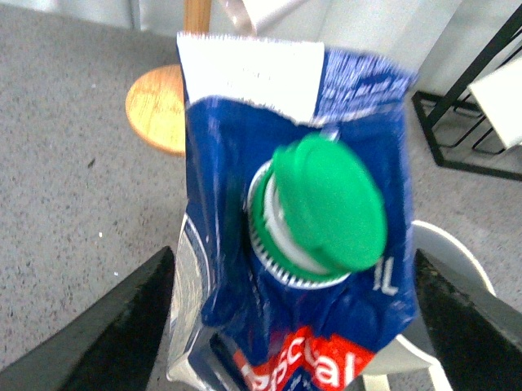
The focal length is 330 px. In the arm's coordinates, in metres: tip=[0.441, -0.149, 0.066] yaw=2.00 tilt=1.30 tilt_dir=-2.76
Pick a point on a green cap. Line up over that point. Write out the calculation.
Green cap: at (326, 204)
Going straight down, the gripper lands at: (293, 259)
Error right in the image: about -0.007 m, ignoring height (the point only appears right of the landing spot because of the viewpoint)
Error up in the image: about -0.016 m, ignoring height (the point only appears above the landing spot because of the viewpoint)
Image right, in the arm's axes = (cos(yaw), sin(yaw)) = (cos(2.00), sin(2.00)) = (-0.416, 0.909)
Image up, in the arm's axes = (-sin(yaw), cos(yaw)) = (-0.909, -0.416)
Move = error right * image right + error up * image up = -0.007 * (-0.416, 0.909) + (-0.016) * (-0.909, -0.416) = (0.017, 0.000) m
Goal = tip + move = (0.441, -0.149) + (0.017, 0.000) = (0.458, -0.149) m
Distance to move = sqrt(0.017^2 + 0.000^2) = 0.017 m
Lined up before moving (within 0.02 m)? 0.017 < 0.02, so yes
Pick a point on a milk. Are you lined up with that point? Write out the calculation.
Milk: at (245, 163)
Going straight down, the gripper lands at: (293, 259)
Error right in the image: about -0.023 m
Error up in the image: about -0.002 m
Image right, in the arm's axes = (cos(yaw), sin(yaw)) = (cos(2.00), sin(2.00)) = (-0.416, 0.909)
Image up, in the arm's axes = (-sin(yaw), cos(yaw)) = (-0.909, -0.416)
Move = error right * image right + error up * image up = -0.023 * (-0.416, 0.909) + (-0.002) * (-0.909, -0.416) = (0.011, -0.020) m
Goal = tip + move = (0.441, -0.149) + (0.011, -0.020) = (0.452, -0.169) m
Distance to move = sqrt(0.011^2 + (-0.020)^2) = 0.023 m
Lined up (within 0.02 m)? 0.023 >= 0.02, so no
